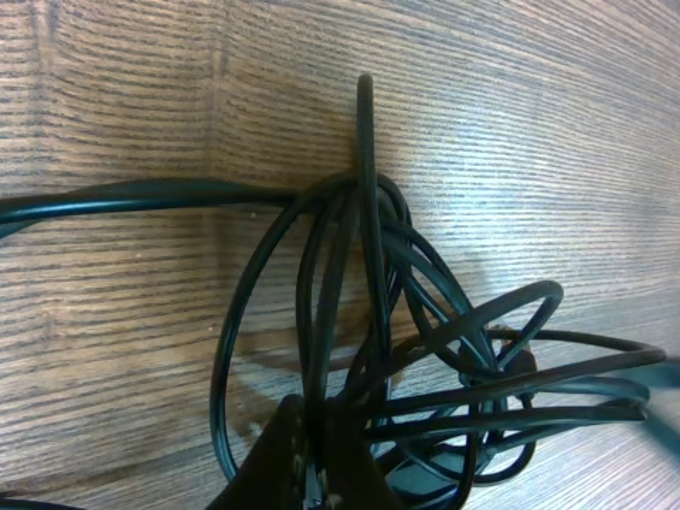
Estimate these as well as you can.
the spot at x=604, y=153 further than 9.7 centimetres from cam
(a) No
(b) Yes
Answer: (b) Yes
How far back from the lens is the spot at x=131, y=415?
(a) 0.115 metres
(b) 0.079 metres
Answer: (a) 0.115 metres
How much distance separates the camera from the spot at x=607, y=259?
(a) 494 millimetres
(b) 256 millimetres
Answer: (b) 256 millimetres
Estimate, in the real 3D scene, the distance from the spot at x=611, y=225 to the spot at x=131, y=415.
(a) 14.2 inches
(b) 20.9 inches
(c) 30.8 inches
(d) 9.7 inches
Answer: (d) 9.7 inches
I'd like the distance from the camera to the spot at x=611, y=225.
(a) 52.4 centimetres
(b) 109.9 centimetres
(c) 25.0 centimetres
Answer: (c) 25.0 centimetres
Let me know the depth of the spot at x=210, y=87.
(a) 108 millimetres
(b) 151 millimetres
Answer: (a) 108 millimetres
